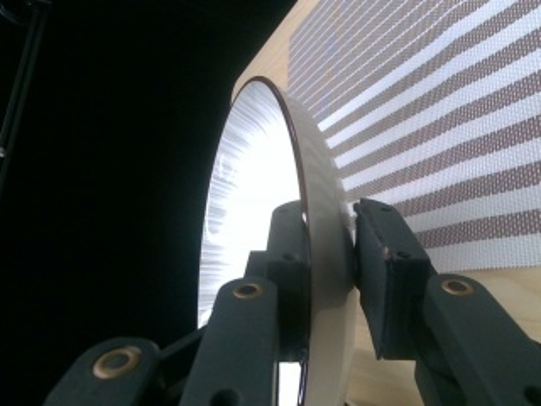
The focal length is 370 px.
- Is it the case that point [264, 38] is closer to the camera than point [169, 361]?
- Nope
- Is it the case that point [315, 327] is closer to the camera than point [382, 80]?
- Yep
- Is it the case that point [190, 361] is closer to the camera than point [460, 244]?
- Yep
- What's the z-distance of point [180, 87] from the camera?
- About 134.1 centimetres
